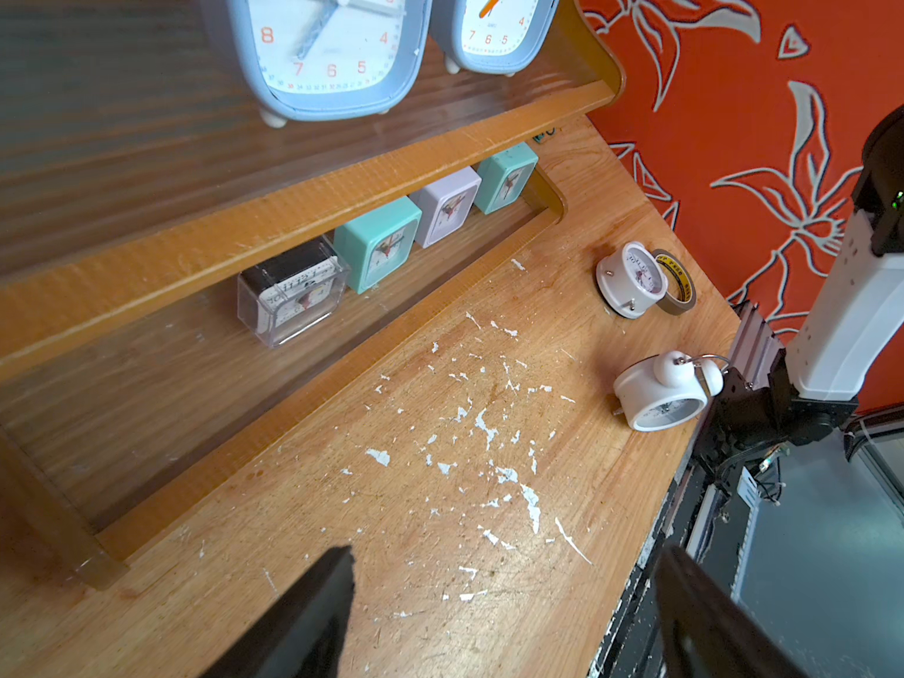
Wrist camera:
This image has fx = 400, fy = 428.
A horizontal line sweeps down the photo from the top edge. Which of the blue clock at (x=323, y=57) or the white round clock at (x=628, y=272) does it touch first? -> the blue clock
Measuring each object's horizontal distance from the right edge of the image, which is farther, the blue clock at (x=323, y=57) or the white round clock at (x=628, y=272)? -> the blue clock
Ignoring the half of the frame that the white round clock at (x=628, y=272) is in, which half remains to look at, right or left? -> left
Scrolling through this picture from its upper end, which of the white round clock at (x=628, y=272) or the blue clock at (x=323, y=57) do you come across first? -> the blue clock
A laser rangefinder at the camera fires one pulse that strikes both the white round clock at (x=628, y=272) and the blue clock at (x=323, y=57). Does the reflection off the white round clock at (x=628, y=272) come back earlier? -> no
